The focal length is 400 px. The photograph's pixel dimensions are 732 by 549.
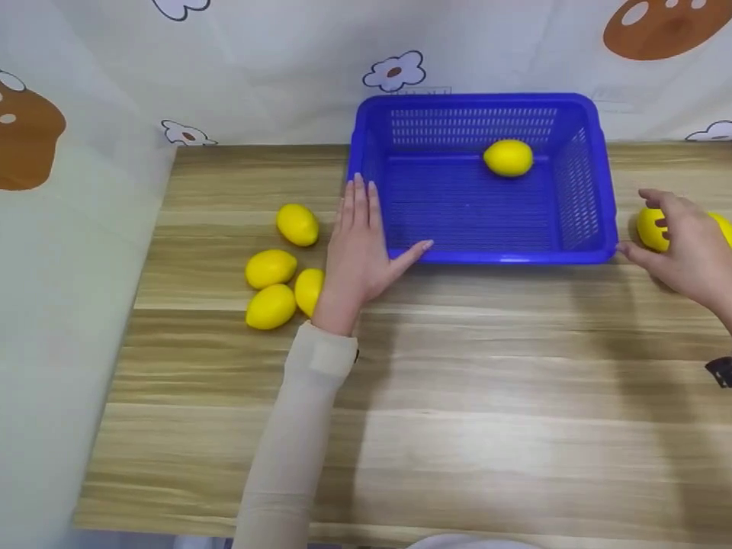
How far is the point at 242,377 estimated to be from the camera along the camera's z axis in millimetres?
583

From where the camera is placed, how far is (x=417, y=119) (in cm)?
62.3

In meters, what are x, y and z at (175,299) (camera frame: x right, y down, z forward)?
(-0.296, 0.039, 0.644)

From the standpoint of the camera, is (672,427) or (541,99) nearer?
(672,427)

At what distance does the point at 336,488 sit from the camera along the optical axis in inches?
20.48

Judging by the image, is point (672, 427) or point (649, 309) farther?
point (649, 309)

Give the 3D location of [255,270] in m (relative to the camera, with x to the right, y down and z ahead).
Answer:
(-0.160, -0.005, 0.596)

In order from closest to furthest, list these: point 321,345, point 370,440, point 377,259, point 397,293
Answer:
point 321,345, point 377,259, point 370,440, point 397,293

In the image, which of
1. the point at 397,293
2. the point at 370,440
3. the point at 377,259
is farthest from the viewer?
the point at 397,293

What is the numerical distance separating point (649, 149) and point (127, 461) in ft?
3.020

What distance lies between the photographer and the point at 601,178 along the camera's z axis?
1.659 feet

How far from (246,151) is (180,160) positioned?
0.389 feet

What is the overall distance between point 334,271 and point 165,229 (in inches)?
14.73

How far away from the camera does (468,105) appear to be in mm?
590

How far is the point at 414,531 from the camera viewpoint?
19.15 inches

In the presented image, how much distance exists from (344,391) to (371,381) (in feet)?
0.128

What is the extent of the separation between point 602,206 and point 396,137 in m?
0.329

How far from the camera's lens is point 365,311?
60.1 centimetres

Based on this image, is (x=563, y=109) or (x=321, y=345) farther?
(x=563, y=109)

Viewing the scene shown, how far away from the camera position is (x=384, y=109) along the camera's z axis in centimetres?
60.9

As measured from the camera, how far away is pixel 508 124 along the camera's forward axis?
60.8 cm

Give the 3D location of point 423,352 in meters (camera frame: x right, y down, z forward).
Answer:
(0.081, 0.110, 0.562)

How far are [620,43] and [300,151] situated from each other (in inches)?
19.71
